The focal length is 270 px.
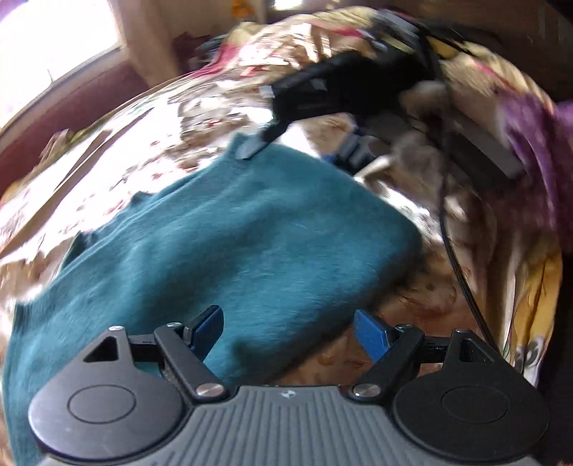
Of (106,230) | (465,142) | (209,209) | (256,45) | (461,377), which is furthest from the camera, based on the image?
(256,45)

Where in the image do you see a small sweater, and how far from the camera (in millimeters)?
(222,247), 212 millimeters

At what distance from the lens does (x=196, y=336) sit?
102 mm

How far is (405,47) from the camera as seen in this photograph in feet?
0.50

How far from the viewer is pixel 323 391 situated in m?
0.06

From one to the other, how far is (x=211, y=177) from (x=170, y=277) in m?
0.13

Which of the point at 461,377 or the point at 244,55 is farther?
the point at 244,55

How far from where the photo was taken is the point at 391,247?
7.05 inches

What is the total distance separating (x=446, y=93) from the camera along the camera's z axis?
148mm

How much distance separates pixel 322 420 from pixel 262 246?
6.66 inches

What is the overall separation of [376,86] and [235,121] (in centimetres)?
33.7

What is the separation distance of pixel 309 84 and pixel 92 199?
0.43m

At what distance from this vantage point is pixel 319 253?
0.19m

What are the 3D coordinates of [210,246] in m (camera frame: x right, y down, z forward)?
(-0.064, -0.003, 0.213)

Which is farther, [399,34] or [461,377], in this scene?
[399,34]

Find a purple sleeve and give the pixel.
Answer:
(541, 158)

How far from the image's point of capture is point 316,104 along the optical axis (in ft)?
0.61

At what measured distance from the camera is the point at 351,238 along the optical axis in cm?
19.4

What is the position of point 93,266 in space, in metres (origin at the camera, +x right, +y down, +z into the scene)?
(-0.206, 0.018, 0.228)
